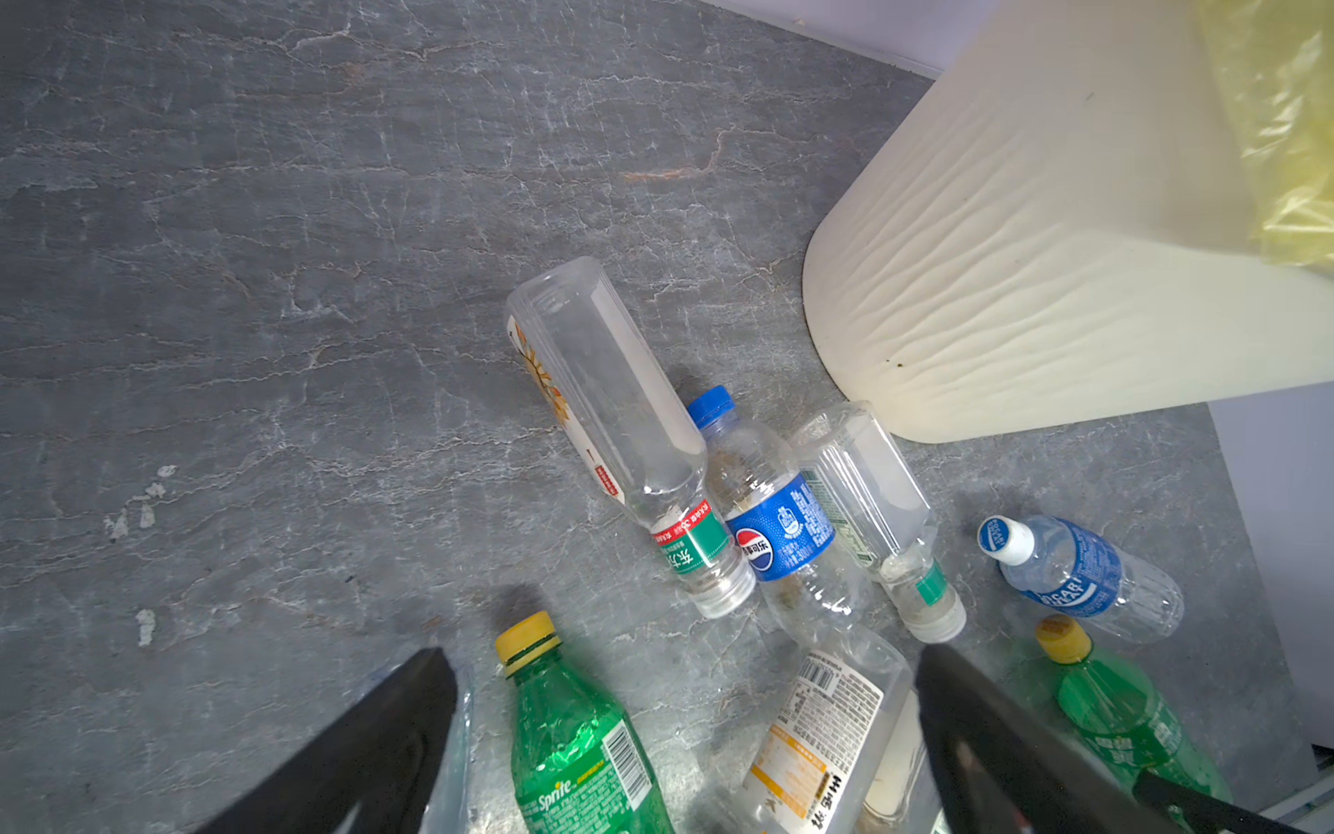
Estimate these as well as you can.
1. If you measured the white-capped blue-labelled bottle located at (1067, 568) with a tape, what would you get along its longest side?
That's around 16.6 cm.
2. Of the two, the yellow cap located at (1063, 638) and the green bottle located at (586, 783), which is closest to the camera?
The green bottle sits closer.
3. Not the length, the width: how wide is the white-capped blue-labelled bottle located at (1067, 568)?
6.0 cm
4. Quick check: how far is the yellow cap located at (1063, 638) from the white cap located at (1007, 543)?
They're about 8.0 cm apart.
